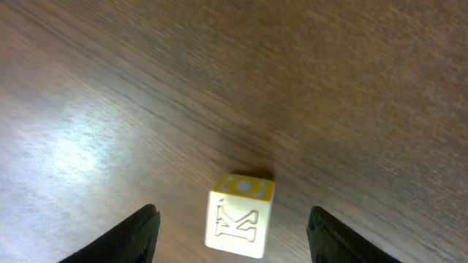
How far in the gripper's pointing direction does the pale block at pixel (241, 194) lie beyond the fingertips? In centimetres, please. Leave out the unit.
2.0

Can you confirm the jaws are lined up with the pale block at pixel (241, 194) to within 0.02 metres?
yes

